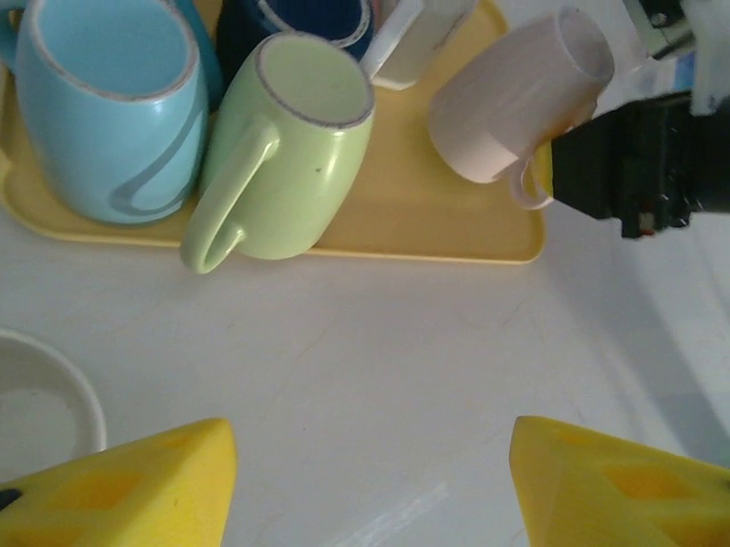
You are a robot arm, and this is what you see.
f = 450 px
Query: To slide the pale pink mug at (513, 103) away from the centre of the photo, which side of it should I push, left or right?
Result: left
Query: If the photo is flipped horizontally, on which side of the pale green mug at (286, 149) would the pale pink mug at (513, 103) appear: left or right?
Result: left
